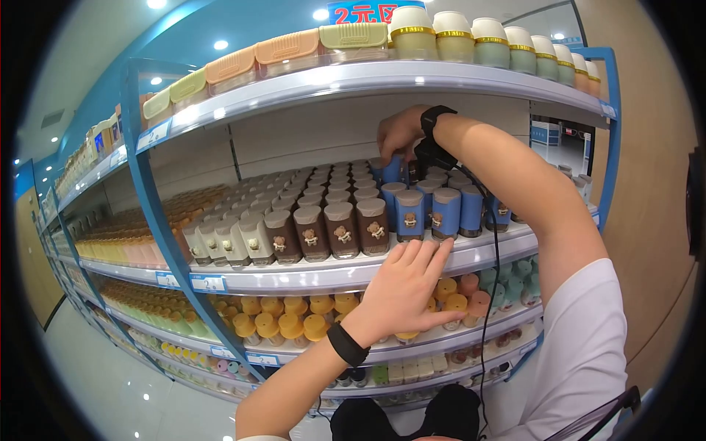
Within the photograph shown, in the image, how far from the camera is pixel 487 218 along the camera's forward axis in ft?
1.24

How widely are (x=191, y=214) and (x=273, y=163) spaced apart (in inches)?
11.33

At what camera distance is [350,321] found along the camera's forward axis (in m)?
0.27

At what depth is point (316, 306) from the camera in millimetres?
510

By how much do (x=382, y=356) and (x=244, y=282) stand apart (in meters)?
0.52

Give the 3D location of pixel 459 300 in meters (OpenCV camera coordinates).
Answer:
(0.221, 0.209, 0.439)

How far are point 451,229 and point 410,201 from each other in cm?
8.5

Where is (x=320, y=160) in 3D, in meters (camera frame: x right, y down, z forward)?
(-0.115, -0.132, 0.628)

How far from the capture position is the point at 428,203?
1.215ft

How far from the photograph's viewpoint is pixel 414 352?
598 millimetres

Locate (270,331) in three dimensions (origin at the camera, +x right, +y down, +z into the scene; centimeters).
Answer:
(-20.9, 29.1, 43.7)

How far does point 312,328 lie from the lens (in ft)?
1.44

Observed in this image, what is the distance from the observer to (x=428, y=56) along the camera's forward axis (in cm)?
22.4

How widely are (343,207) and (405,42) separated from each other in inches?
9.69

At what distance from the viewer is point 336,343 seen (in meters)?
0.25

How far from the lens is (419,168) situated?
2.024ft

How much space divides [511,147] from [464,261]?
20.7cm
